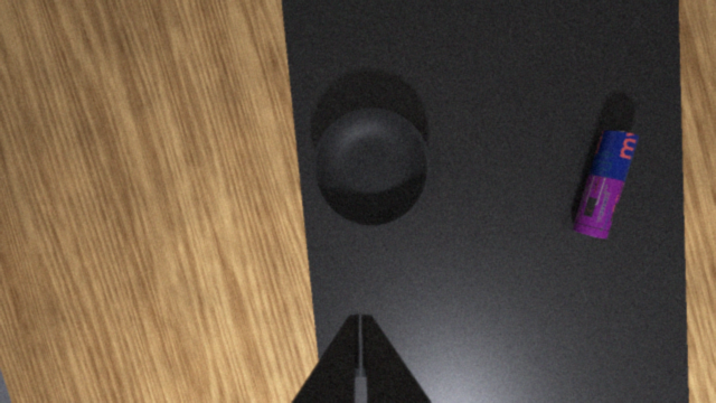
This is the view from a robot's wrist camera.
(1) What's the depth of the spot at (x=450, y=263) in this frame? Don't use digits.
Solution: thirty centimetres
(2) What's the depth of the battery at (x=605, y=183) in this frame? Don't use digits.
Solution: twenty-five centimetres
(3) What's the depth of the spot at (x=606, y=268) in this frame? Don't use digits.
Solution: twenty-seven centimetres
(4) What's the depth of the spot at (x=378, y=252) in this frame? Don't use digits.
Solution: thirty-one centimetres
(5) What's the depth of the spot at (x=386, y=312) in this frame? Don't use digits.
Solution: thirty-one centimetres
